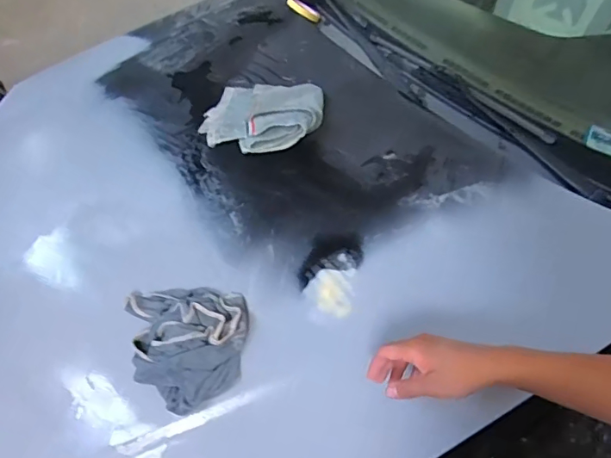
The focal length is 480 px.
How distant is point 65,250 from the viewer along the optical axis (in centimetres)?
86.4

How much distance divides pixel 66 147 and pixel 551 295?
38.51 inches

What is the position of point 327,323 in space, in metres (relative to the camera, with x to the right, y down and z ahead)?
(0.032, 0.139, 0.710)

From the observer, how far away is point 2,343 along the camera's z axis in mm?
771

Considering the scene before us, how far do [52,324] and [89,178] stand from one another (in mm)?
302

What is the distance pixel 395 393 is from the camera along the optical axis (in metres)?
0.566

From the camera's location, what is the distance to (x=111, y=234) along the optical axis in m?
0.871

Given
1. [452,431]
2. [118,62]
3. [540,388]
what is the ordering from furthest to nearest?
1. [118,62]
2. [452,431]
3. [540,388]

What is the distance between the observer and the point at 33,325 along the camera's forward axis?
78.8 cm

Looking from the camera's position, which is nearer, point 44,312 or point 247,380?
point 247,380

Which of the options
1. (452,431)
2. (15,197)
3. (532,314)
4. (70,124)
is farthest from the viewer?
(70,124)

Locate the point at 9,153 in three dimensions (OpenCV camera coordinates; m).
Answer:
(-0.655, -0.167, 1.068)

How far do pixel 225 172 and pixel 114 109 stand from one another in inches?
15.07

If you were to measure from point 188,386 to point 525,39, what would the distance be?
4.145 feet

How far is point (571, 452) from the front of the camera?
0.641 meters

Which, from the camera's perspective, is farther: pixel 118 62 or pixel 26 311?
pixel 118 62

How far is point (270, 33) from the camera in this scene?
1232 mm

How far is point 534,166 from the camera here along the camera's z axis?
846 millimetres

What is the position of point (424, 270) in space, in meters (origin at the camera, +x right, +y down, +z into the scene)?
(0.189, 0.067, 0.767)

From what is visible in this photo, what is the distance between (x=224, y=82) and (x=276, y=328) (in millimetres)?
641

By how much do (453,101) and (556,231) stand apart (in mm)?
363

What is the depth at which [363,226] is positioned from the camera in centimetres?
79.5

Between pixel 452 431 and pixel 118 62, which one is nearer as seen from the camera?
pixel 452 431
